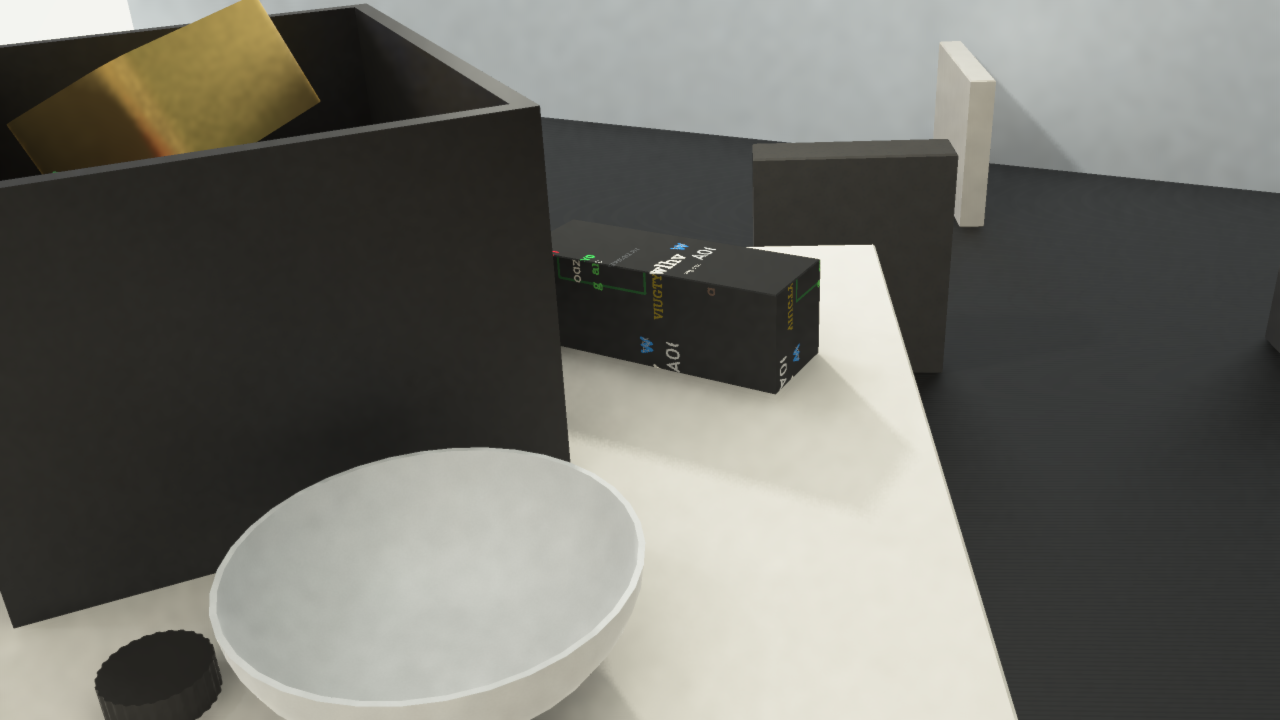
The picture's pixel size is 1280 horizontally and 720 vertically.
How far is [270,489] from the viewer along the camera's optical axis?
2.009ft

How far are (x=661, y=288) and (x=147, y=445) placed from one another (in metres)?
0.341

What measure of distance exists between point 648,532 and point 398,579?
13.5 cm

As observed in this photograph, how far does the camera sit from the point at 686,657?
540 millimetres

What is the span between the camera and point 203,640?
54.0 centimetres

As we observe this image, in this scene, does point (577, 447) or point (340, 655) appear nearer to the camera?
point (340, 655)

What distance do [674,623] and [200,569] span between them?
25.3 cm

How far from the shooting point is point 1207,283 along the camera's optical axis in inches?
114.74

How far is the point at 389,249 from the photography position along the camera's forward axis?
589 mm

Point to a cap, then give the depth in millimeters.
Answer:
(160, 678), 518 millimeters

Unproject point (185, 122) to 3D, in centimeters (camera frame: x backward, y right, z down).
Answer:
(-71.9, -28.0, -14.6)

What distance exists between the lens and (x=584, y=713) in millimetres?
511

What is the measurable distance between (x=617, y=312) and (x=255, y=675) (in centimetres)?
41.3

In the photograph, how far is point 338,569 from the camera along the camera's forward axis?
576 mm

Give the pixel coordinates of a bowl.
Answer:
(431, 588)

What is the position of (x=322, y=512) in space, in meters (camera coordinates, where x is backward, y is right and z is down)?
(-0.578, -0.157, 0.076)

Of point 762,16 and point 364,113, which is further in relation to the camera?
point 762,16

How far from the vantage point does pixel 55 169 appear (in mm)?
742

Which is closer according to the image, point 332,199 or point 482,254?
point 332,199
